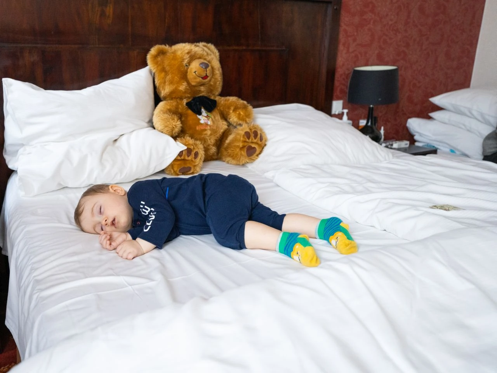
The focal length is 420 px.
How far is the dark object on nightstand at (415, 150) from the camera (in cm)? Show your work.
Endpoints: (394, 149), (437, 152)
True size ≈ 28.6 cm
Apparent size = √((437 − 394)² + (152 − 149)²) = 43 px
Distance from the camera = focal length × true size ÷ apparent size = 420 × 28.6 ÷ 43 = 279.3 cm
